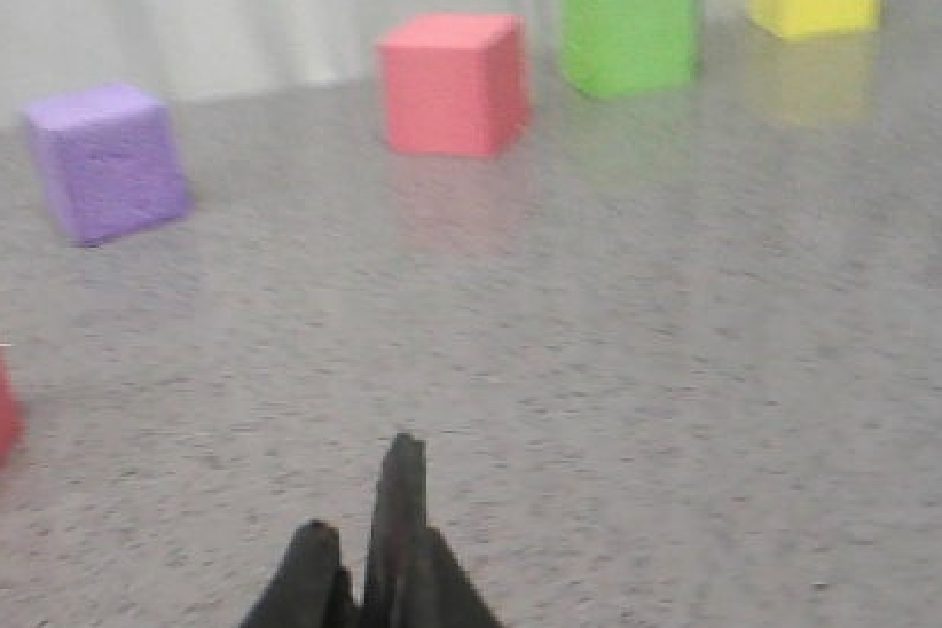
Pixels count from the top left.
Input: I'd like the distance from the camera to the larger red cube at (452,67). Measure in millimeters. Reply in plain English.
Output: The camera is separated from the larger red cube at (452,67) by 586 mm.
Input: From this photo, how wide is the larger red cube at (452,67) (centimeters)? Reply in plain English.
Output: The physical width of the larger red cube at (452,67) comes out to 8.0 cm.
